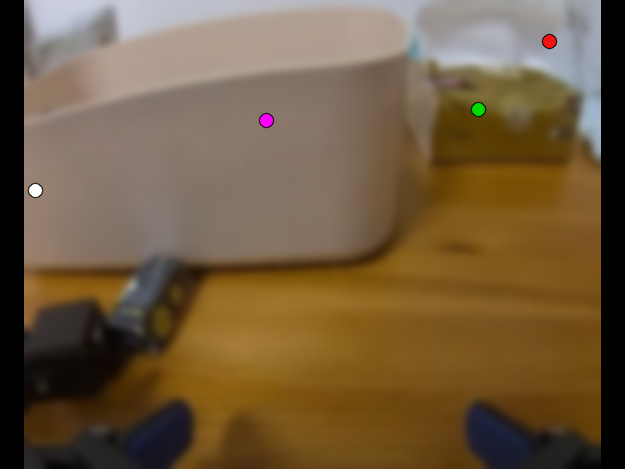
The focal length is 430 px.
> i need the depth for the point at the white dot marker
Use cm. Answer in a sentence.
Looking through the camera, the point at the white dot marker is about 20.7 cm away.
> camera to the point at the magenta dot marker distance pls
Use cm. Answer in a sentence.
Judging by eye, the point at the magenta dot marker is 17.6 cm from the camera.
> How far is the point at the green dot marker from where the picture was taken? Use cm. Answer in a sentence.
From the viewpoint of this photo, the point at the green dot marker is 29.6 cm away.
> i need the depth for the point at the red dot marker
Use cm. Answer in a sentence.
The point at the red dot marker has a depth from the camera of 30.6 cm.
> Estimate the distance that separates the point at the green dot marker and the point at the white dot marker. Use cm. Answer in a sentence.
Measured point to point, the point at the green dot marker and the point at the white dot marker are 30.1 cm apart.
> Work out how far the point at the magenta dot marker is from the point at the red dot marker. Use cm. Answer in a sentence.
The point at the magenta dot marker and the point at the red dot marker are 28.8 cm apart.
